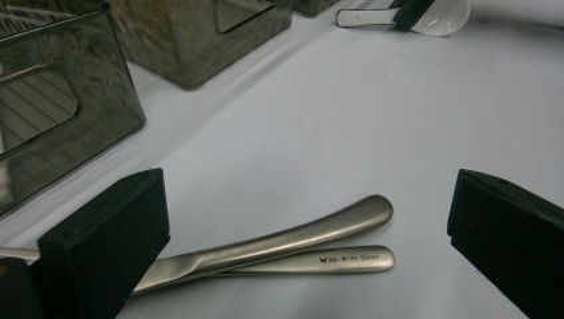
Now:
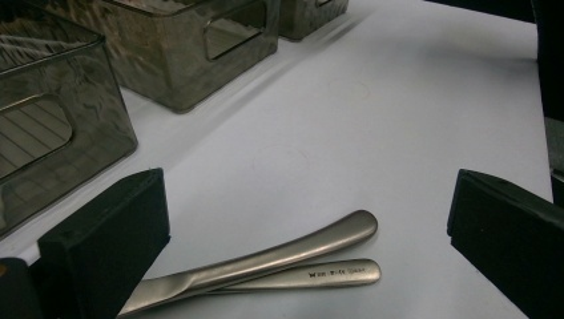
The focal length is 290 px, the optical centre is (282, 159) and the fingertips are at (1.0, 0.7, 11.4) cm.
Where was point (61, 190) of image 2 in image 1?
[69, 166]
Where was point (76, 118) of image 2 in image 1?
[81, 92]
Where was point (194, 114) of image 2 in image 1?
[204, 92]
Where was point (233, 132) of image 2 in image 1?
[243, 110]
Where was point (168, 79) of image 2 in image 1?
[177, 53]
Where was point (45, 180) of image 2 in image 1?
[52, 155]
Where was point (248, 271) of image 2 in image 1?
[257, 254]
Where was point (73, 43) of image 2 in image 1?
[78, 12]
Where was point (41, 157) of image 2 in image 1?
[47, 131]
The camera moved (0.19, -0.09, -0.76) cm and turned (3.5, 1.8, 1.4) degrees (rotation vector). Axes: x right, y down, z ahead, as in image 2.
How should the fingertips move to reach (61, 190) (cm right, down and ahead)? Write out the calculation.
Same point in image 1: (69, 166)
Lens distortion: small
Without the rotation = (69, 166) rotated by (-3.5, -1.8, -1.4) degrees = (54, 190)
Shift in x = 54 - 61 = -7 px, too small to triangulate
Depth ≈ 16.5 cm
Right of the camera = (x - centre x) · depth / focal length = (61 - 282) · 16.5 / 290 = -12.6 cm
Down from the camera = (y - centre y) · depth / focal length = (190 - 159) · 16.5 / 290 = 1.8 cm
Offset = (right, down, depth) - fingertips = (-12.6, 1.8, 16.5) - (1.0, 0.7, 11.4) = (-13.6, 1.1, 5.1) cm
Is that point where the fingertips would close? no
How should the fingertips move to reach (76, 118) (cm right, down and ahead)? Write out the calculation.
Same point in image 1: (81, 92)
Lens distortion: small
Without the rotation = (81, 92) rotated by (-3.5, -1.8, -1.4) degrees = (68, 114)
Shift in x = 68 - 76 = -8 px, too small to triangulate
Depth ≈ 15.4 cm
Right of the camera ≈ -11.1 cm
Down from the camera ≈ -2.2 cm
Offset = (right, down, depth) - fingertips = (-11.1, -2.2, 15.4) - (1.0, 0.7, 11.4) = (-12.1, -2.9, 4.0) cm
Is that point where the fingertips would close? no
